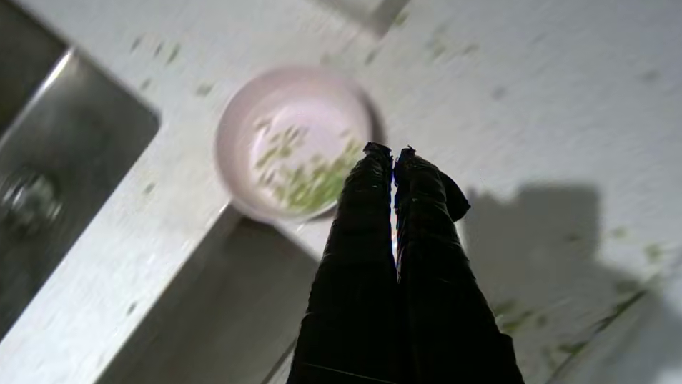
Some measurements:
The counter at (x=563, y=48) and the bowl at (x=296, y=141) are 24 centimeters apart.
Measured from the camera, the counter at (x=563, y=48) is 39 centimeters away.
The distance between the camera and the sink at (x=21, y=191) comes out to 72 centimeters.
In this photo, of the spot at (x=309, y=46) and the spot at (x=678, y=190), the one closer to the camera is the spot at (x=678, y=190).
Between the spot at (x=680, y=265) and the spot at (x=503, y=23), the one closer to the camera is the spot at (x=680, y=265).
